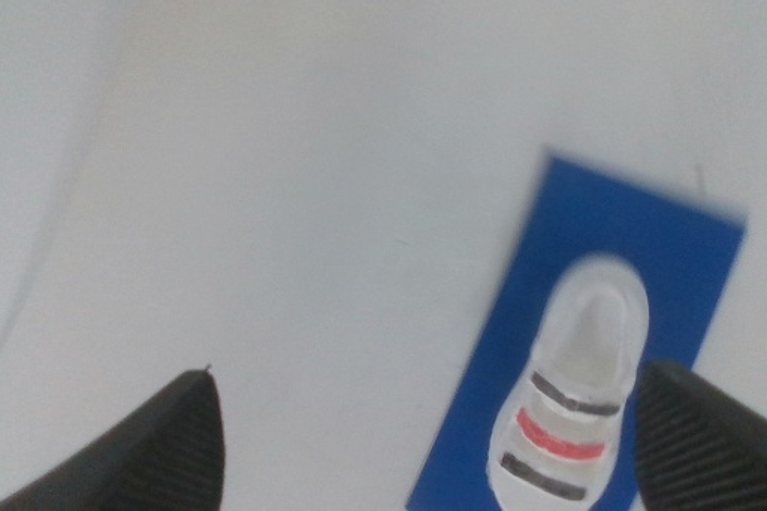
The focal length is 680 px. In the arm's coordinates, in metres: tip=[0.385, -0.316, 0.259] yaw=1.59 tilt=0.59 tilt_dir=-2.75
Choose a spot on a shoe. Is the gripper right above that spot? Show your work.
Shoe: at (556, 431)
Spot straight below the gripper: (531, 368)
Offset right in the image ≈ 0.010 m
Offset up in the image ≈ -0.030 m
Image right, in the arm's axes = (cos(yaw), sin(yaw)) = (cos(1.59), sin(1.59)) = (-0.019, 1.000)
Image up, in the arm's axes = (-sin(yaw), cos(yaw)) = (-1.000, -0.019)
Move = offset right · image right + offset up · image up = 0.010 · (-0.019, 1.000) + (-0.030) · (-1.000, -0.019) = (0.030, 0.011) m
Target = tip + move = (0.385, -0.316) + (0.030, 0.011) = (0.415, -0.305) m
Distance to move = √(0.030² + 0.011²) = 0.032 m
Lined up (within 0.02 m)? 0.032 ≥ 0.02, so no
